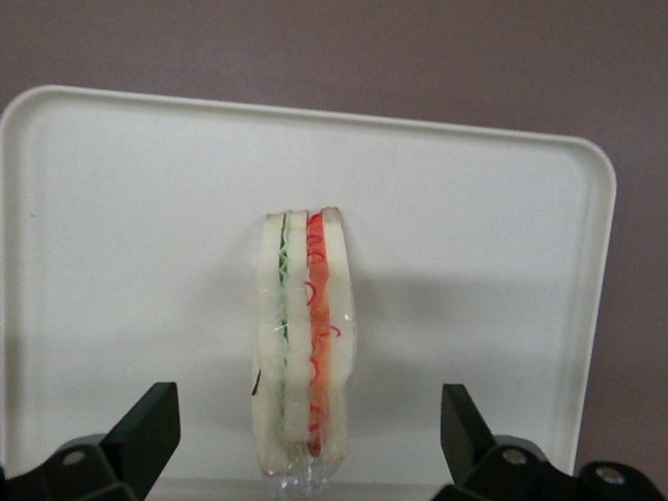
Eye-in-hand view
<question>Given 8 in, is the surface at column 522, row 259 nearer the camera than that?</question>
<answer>No.</answer>
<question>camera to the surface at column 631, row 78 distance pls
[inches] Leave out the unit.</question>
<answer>11.3</answer>
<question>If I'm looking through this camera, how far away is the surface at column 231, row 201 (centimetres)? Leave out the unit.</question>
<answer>28.1</answer>
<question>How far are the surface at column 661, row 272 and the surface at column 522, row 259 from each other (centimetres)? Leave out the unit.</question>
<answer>10.4</answer>
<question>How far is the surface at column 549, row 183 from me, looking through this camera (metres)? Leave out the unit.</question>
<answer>0.291</answer>
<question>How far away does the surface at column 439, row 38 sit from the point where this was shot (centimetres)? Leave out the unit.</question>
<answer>27.7</answer>
